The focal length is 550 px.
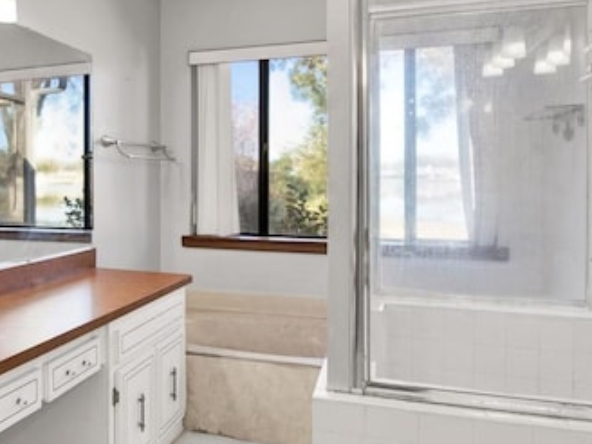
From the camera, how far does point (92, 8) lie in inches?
108

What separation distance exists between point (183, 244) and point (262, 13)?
5.06ft

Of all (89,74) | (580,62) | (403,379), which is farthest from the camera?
(89,74)

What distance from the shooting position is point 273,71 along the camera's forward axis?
351cm

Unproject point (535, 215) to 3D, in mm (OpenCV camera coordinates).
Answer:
(699, -27, 1829)

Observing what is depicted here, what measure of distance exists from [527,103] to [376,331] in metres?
0.82

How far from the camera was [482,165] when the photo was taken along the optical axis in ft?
5.78

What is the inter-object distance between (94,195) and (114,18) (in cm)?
103

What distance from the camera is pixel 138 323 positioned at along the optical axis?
215 cm

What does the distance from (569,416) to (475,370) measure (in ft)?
1.03

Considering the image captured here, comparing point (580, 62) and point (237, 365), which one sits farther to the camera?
point (237, 365)

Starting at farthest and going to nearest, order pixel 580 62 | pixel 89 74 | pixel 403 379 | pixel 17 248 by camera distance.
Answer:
1. pixel 89 74
2. pixel 17 248
3. pixel 580 62
4. pixel 403 379

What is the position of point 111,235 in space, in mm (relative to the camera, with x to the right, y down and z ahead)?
(-1023, 76, 2949)

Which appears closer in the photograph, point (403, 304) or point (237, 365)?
point (403, 304)

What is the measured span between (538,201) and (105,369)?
1518 millimetres

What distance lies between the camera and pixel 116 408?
2009 mm

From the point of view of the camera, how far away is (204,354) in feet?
8.76

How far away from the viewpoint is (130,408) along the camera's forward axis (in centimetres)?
212

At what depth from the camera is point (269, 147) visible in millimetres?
3548

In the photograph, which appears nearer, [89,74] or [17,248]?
[17,248]

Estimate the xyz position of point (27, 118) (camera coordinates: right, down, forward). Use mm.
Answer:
(-1223, -472, 2341)

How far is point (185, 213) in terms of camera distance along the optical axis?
354 cm

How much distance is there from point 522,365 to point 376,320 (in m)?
0.55
